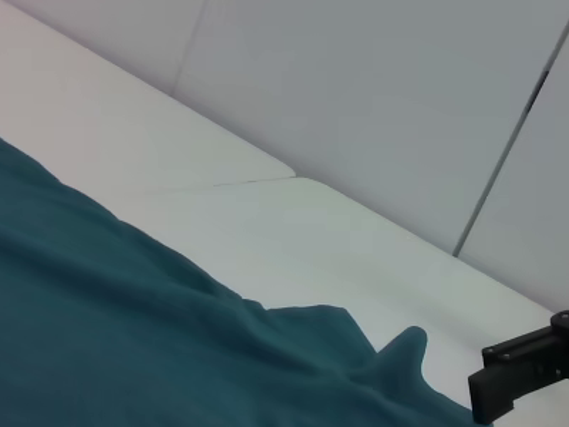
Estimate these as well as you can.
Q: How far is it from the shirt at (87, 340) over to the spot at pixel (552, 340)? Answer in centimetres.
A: 22.8 cm
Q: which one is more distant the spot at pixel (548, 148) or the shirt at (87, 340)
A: the spot at pixel (548, 148)
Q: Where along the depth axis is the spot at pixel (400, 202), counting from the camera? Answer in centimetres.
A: 90.1 cm
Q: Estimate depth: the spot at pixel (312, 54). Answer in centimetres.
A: 92.7 cm
